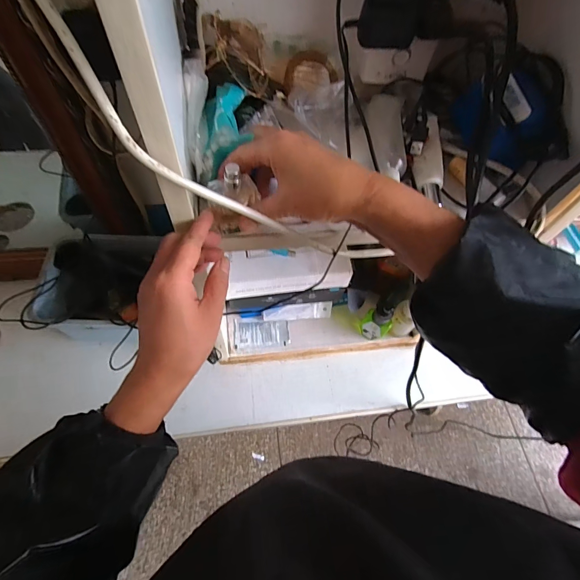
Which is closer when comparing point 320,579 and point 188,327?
point 320,579

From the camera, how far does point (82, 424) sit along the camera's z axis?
241mm

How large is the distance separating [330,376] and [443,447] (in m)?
0.917

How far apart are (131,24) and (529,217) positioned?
1.233 ft

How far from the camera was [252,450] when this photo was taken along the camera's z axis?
1.250m

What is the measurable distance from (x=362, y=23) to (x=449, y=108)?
0.160 metres

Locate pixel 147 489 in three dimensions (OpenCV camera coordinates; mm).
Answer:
(-103, 145, 258)

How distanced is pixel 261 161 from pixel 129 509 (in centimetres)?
27.4

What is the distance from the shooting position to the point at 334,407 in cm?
62.4

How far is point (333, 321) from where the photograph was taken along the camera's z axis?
0.692 metres

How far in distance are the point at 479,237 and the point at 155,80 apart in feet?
0.710

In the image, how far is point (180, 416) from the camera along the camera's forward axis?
23.55 inches

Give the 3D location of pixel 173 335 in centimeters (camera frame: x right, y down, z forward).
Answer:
(-8.5, 3.3, 26.0)

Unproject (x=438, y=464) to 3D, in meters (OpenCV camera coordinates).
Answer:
(0.530, 0.624, 1.271)

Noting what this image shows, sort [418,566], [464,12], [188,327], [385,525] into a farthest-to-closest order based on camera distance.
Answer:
[464,12] → [188,327] → [385,525] → [418,566]

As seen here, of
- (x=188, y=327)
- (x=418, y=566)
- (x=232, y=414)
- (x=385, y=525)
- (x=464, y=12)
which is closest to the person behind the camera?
(x=418, y=566)

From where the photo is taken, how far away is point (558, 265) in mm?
228

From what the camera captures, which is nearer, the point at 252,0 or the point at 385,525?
the point at 385,525

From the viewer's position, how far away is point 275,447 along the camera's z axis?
1.257 metres

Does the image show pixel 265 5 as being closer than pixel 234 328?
Yes

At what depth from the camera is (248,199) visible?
31.3cm

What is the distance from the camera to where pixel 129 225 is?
0.591m

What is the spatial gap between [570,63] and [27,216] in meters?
0.951
